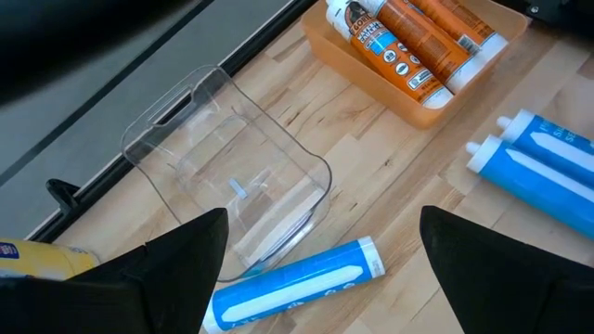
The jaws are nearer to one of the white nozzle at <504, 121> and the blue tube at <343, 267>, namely the blue tube.
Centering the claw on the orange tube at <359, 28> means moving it 7 centimeters right and 10 centimeters up.
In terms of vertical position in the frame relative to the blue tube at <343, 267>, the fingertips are further up.
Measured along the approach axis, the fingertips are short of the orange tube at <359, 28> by 37 centimeters.
